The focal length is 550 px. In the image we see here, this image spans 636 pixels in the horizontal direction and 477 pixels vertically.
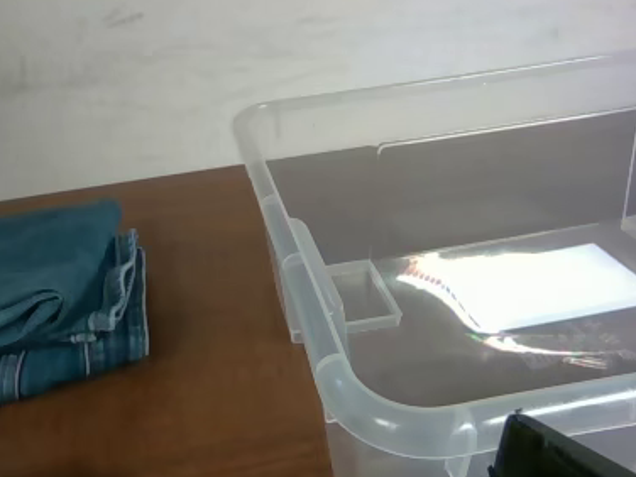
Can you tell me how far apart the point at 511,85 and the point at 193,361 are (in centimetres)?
28.3

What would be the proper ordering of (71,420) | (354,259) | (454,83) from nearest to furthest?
1. (71,420)
2. (454,83)
3. (354,259)

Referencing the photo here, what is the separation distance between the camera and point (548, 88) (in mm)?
405

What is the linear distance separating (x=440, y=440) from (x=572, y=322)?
260 mm

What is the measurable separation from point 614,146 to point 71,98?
0.50 m

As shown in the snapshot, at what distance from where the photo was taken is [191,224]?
0.52 metres

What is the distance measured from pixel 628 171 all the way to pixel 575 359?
18.2 centimetres

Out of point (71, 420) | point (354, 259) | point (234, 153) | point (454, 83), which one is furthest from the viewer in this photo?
point (234, 153)

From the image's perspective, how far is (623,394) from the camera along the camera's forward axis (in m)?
0.15

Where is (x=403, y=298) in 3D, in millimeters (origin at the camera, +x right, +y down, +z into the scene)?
(59, 43, 403)

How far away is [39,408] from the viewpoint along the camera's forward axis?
0.32m

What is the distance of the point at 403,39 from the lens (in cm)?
60.9

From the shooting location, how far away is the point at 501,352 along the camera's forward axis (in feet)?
1.16

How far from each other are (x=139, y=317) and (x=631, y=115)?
0.38 metres

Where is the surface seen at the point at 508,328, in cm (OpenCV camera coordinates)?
(12.0, 5.9, 37.2)

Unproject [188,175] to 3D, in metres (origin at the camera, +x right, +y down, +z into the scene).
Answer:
(-0.150, -0.073, 0.620)

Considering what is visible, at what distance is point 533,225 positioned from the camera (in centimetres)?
46.0

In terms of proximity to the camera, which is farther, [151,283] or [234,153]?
[234,153]

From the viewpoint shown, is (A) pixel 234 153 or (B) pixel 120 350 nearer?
(B) pixel 120 350

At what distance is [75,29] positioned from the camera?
52.6 centimetres

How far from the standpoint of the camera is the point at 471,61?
63.9cm

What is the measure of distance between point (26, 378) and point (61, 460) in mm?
61

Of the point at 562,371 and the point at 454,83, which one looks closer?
the point at 562,371
